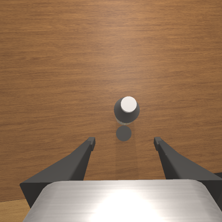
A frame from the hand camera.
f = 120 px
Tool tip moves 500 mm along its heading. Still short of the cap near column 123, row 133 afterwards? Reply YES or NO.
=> NO
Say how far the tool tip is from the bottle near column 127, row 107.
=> 0.088 m.
